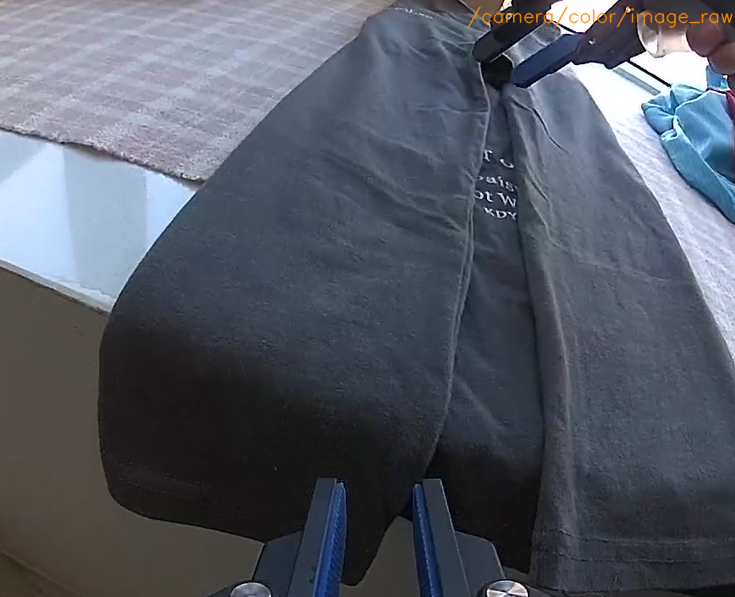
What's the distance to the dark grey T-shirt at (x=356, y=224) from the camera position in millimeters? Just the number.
193
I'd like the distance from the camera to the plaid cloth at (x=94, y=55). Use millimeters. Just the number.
267
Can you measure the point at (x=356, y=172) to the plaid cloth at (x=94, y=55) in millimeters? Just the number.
200
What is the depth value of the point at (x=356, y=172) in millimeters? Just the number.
216
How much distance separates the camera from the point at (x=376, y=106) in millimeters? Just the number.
272
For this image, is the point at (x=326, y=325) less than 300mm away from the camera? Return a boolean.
True
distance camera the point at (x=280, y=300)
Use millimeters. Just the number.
158
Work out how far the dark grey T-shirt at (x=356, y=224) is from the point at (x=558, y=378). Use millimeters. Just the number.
91
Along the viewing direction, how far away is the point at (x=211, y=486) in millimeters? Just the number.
145
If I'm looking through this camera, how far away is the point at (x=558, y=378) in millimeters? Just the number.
163
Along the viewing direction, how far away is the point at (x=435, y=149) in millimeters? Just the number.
255
